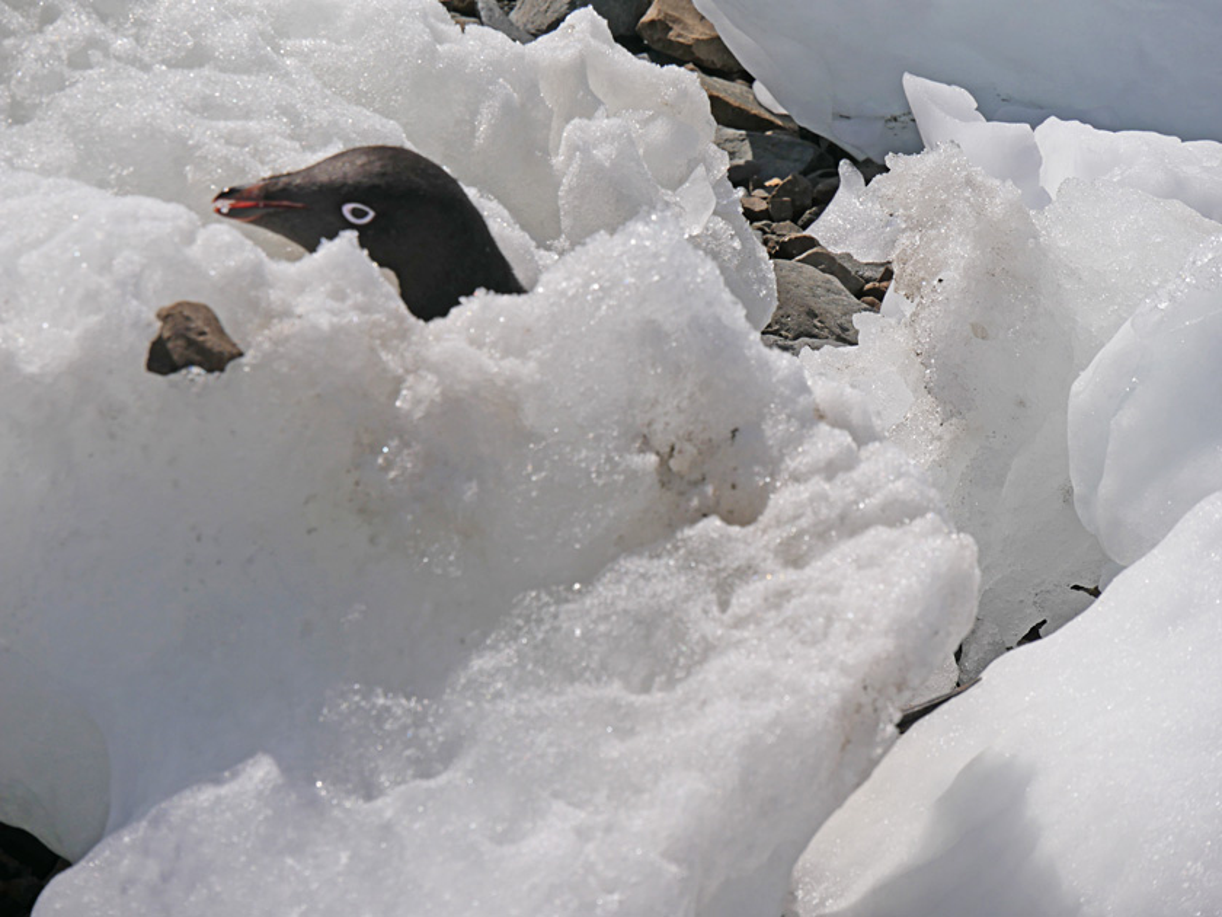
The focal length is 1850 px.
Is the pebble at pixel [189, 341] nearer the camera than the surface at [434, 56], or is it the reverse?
The pebble at pixel [189, 341].
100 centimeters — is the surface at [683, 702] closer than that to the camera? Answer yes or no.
Yes.
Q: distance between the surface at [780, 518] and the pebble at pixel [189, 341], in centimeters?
26.9 centimeters.
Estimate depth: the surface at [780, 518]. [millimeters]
811 millimeters.
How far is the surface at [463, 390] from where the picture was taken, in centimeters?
81.6 centimeters.
